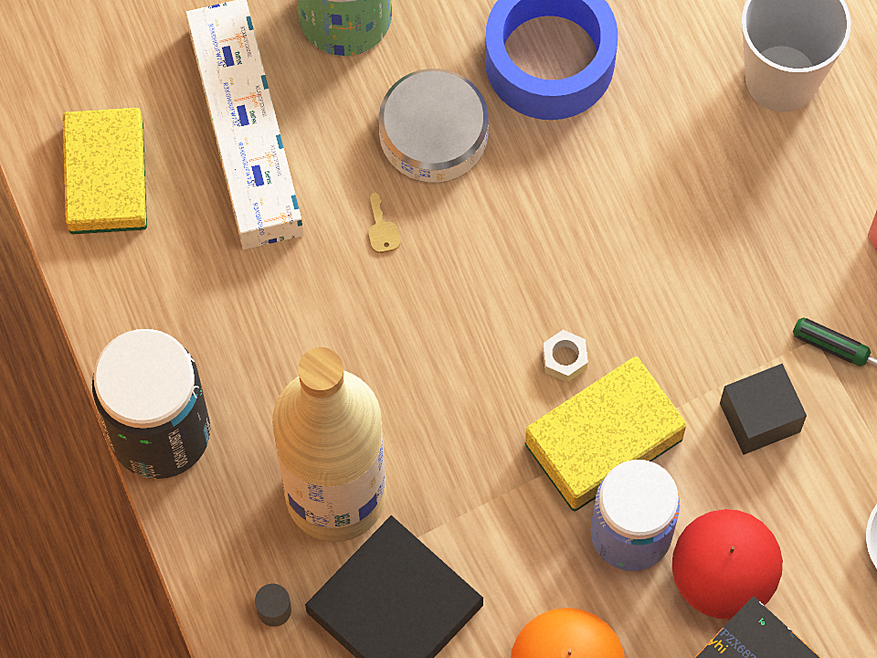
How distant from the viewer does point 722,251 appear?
2.423 meters

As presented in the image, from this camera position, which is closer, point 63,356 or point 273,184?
point 273,184

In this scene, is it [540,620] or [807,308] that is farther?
[807,308]

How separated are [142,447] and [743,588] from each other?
17.63 inches

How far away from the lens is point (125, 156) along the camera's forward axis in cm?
242.1

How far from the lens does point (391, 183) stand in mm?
2441

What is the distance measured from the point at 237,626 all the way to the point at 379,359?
23.3 centimetres

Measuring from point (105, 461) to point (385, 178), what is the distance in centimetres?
94.0

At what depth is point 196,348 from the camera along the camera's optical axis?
94.41 inches

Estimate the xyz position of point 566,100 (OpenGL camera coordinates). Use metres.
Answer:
(0.099, 0.176, -2.426)

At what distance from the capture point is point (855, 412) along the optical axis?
2.379 metres

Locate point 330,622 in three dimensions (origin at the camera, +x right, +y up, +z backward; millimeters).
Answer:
(-79, -215, -2299)

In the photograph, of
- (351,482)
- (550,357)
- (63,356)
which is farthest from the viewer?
(63,356)

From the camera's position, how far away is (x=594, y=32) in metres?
2.463

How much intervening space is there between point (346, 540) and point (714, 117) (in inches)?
17.55

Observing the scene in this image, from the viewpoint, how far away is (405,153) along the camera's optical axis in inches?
94.96

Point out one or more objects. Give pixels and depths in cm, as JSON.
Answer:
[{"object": "box", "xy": [244, 124], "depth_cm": 241.7}, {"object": "bottle", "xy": [330, 449], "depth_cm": 215.4}]

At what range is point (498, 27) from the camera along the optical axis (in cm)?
243.1
